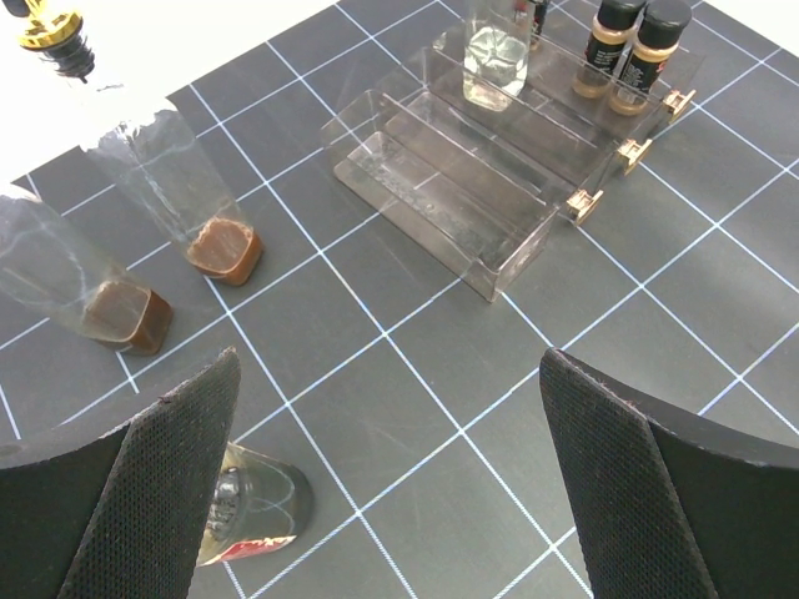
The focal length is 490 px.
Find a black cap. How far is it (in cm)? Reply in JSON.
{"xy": [667, 18], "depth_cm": 43.1}
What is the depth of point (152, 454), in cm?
9.6
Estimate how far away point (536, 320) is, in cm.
44.0
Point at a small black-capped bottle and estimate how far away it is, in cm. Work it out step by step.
Position in the image: (614, 21)
Edge pixels: (590, 39), (624, 52)
Span in pixels = √((624 − 590)² + (52 − 39)²) = 36 px
Physical span ≈ 3.6 cm
Distance = focal length × physical span ÷ span in pixels = 490 × 3.6 ÷ 36 = 49.0 cm
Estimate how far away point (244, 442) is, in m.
0.412
